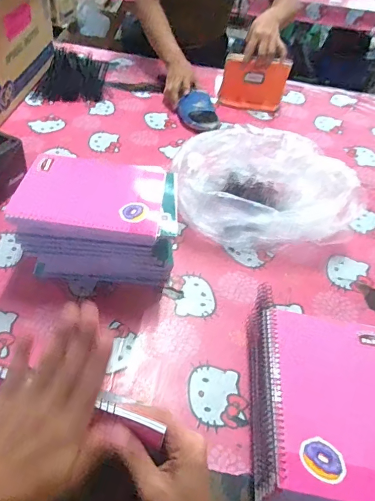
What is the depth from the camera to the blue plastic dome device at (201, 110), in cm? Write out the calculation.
Edge pixels: (176, 111), (215, 111)
Physical size across the line of sight ≈ 9.5 cm
Size in the image = 215 - 176 = 39 px
Focal length ≈ 390 px
Depth = focal length × physical size / size in the image = 390 × 9.5 / 39 = 95.0 cm
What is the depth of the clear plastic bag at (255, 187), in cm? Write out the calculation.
Edge pixels: (176, 188), (361, 188)
Physical size across the line of sight ≈ 32.9 cm
Size in the image = 361 - 176 = 185 px
Depth = focal length × physical size / size in the image = 390 × 32.9 / 185 = 69.4 cm
